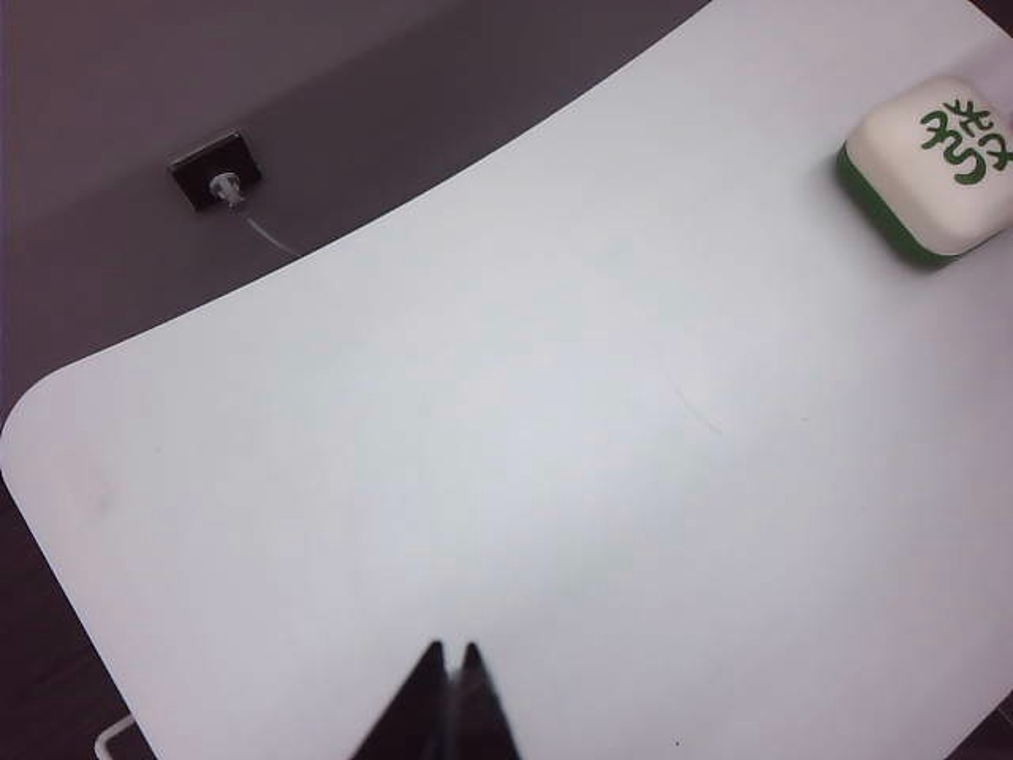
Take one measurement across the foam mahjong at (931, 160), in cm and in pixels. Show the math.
Actual size ~ 10.4 cm
Endpoints: (893, 99), (982, 242)
Apparent size = sqrt((982 - 893)**2 + (242 - 99)**2) = 168 px
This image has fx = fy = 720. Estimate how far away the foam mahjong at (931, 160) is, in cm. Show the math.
Depth = focal length * actual size / apparent size = 720 * 10.4 / 168 = 44.6 cm
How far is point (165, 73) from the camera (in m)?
0.676
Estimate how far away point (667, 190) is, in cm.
48.0
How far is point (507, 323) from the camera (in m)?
0.444
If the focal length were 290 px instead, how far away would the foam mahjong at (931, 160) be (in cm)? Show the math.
Depth = focal length * actual size / apparent size = 290 * 10.4 / 168 = 18.0 cm
